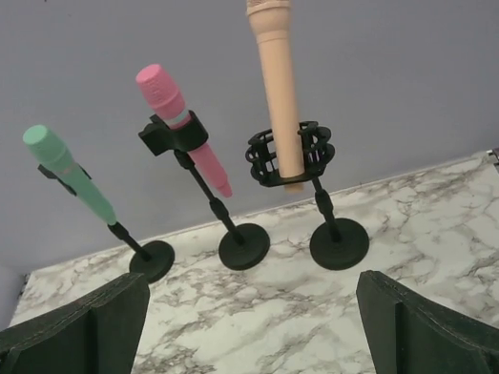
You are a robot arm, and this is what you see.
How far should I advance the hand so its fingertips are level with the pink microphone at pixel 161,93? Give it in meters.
0.352
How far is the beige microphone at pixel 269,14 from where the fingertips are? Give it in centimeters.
34.2
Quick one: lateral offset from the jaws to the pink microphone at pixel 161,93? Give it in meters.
0.123 to the left
